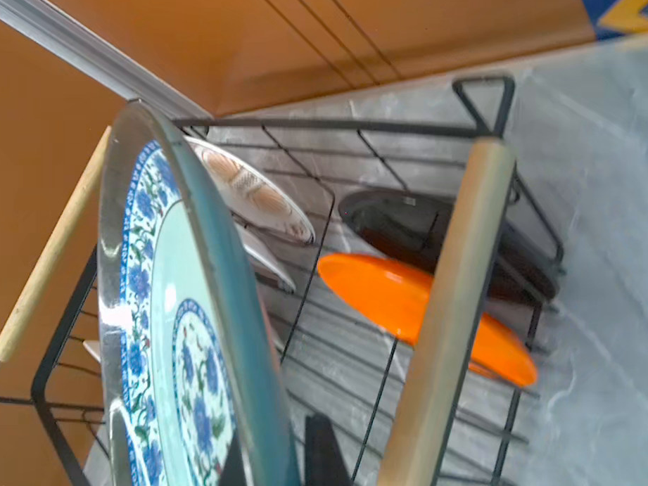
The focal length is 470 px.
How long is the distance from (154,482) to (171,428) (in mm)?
24

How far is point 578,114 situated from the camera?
1.288ft

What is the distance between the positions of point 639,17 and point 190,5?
1.487ft

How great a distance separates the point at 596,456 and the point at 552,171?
7.44 inches

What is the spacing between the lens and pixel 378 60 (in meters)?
0.531

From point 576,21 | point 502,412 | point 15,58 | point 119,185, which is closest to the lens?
point 119,185

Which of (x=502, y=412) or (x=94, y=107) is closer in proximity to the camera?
(x=502, y=412)

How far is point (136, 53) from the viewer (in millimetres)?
675

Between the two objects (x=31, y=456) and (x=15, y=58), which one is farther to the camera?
(x=31, y=456)

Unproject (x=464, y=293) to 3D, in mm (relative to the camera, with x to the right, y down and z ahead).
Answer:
(54, 17, 194)

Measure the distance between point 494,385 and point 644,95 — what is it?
23.5cm

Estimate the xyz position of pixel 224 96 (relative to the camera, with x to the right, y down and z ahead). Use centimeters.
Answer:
(-16.3, -22.4, 72.9)

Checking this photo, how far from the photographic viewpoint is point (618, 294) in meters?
0.340

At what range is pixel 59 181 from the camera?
0.675 m

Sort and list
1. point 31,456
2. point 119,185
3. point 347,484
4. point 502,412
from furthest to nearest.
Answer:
point 31,456 → point 502,412 → point 119,185 → point 347,484

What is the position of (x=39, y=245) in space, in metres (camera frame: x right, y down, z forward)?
(-0.411, 0.000, 0.667)

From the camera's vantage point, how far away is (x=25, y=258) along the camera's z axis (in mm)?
655

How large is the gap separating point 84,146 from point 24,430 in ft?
1.258

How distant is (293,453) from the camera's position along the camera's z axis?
7.5 cm

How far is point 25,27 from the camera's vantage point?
0.606 m

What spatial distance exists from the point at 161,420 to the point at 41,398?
15.87 inches

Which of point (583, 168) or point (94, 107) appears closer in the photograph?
point (583, 168)

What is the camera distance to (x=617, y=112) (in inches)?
14.74
